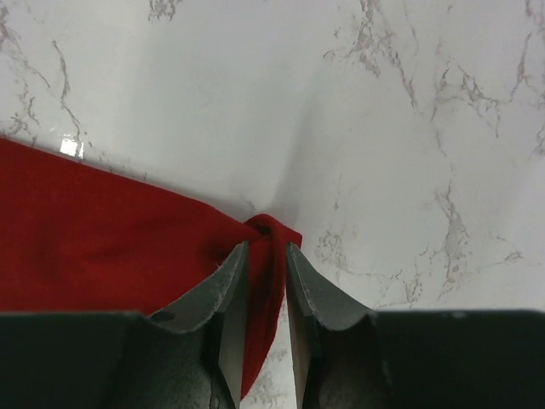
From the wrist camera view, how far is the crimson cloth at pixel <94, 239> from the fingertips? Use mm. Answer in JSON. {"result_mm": 94}
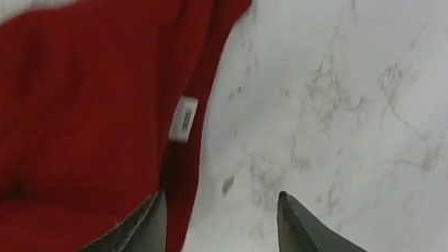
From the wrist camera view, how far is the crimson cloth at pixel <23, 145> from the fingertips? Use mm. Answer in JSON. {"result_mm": 118}
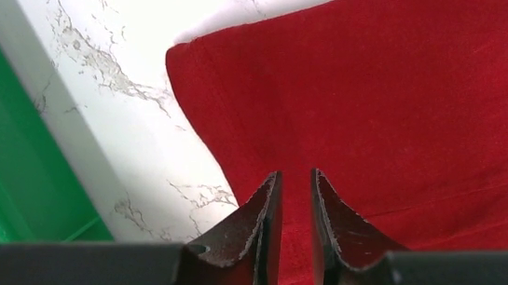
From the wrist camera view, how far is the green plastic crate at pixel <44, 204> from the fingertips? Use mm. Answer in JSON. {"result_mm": 126}
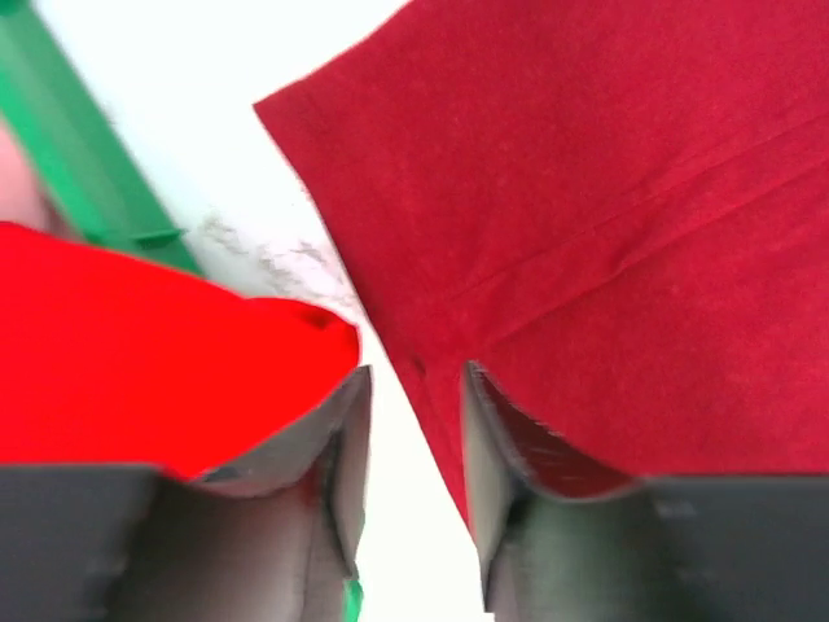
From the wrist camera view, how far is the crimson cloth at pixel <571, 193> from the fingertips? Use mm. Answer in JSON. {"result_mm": 111}
